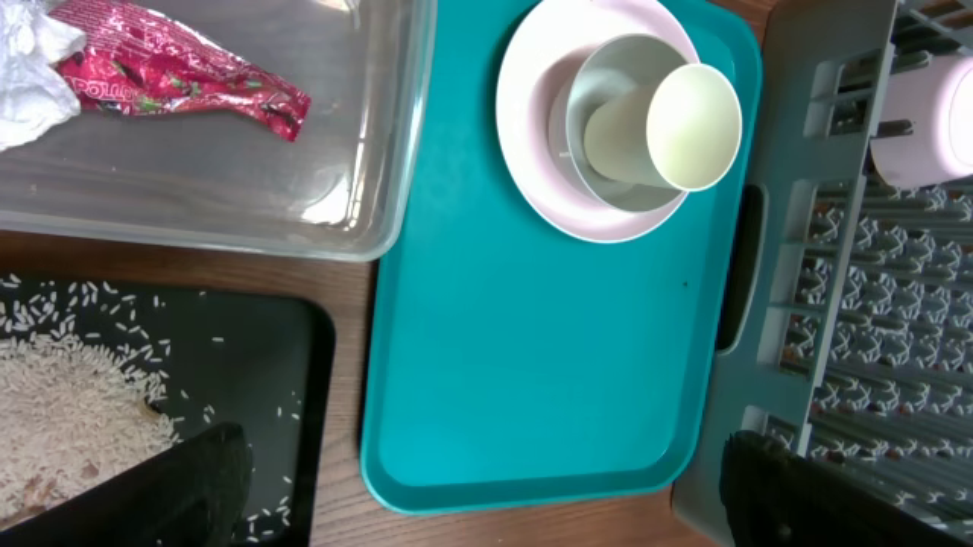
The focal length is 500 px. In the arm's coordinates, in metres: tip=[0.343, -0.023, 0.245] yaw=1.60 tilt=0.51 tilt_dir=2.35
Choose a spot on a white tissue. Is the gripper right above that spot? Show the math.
White tissue: at (41, 40)
Where the gripper would land: (341, 283)
Offset right in the picture ≈ -0.129 m
Offset up in the picture ≈ 0.120 m
Picture right, in the arm's axes = (cos(yaw), sin(yaw)) = (cos(1.60), sin(1.60)) = (-0.029, 1.000)
Picture up, in the arm's axes = (-sin(yaw), cos(yaw)) = (-1.000, -0.029)
Move = offset right · picture right + offset up · picture up = -0.129 · (-0.029, 1.000) + 0.120 · (-1.000, -0.029) = (-0.116, -0.132) m
Target = tip + move = (0.343, -0.023) + (-0.116, -0.132) = (0.227, -0.155) m
Distance to move = √((-0.116)² + (-0.132)²) = 0.176 m
Lined up (within 0.02 m)? 0.176 ≥ 0.02, so no
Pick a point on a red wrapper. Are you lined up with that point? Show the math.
Red wrapper: at (149, 69)
Where the gripper would land: (341, 283)
Offset right in the picture ≈ -0.095 m
Offset up in the picture ≈ 0.118 m
Picture right, in the arm's axes = (cos(yaw), sin(yaw)) = (cos(1.60), sin(1.60)) = (-0.029, 1.000)
Picture up, in the arm's axes = (-sin(yaw), cos(yaw)) = (-1.000, -0.029)
Move = offset right · picture right + offset up · picture up = -0.095 · (-0.029, 1.000) + 0.118 · (-1.000, -0.029) = (-0.115, -0.098) m
Target = tip + move = (0.343, -0.023) + (-0.115, -0.098) = (0.228, -0.121) m
Distance to move = √((-0.115)² + (-0.098)²) = 0.151 m
Lined up (within 0.02 m)? 0.151 ≥ 0.02, so no
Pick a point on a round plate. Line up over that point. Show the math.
Round plate: at (569, 25)
Where the gripper would land: (341, 283)
Offset right in the picture ≈ 0.161 m
Offset up in the picture ≈ 0.183 m
Picture right, in the arm's axes = (cos(yaw), sin(yaw)) = (cos(1.60), sin(1.60)) = (-0.029, 1.000)
Picture up, in the arm's axes = (-sin(yaw), cos(yaw)) = (-1.000, -0.029)
Move = offset right · picture right + offset up · picture up = 0.161 · (-0.029, 1.000) + 0.183 · (-1.000, -0.029) = (-0.188, 0.156) m
Target = tip + move = (0.343, -0.023) + (-0.188, 0.156) = (0.155, 0.133) m
Distance to move = √((-0.188)² + 0.156²) = 0.244 m
Already lined up (within 0.02 m)? 0.244 ≥ 0.02, so no
